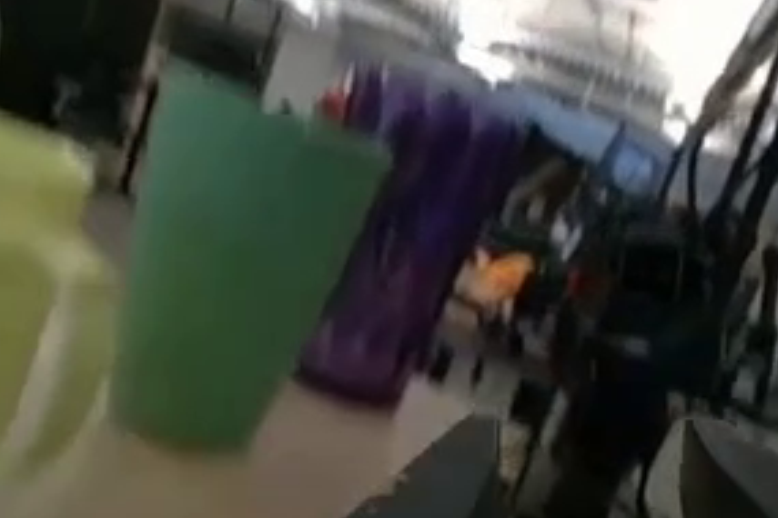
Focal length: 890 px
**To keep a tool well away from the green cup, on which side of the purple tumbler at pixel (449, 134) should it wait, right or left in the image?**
right

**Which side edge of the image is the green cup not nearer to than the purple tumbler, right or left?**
right

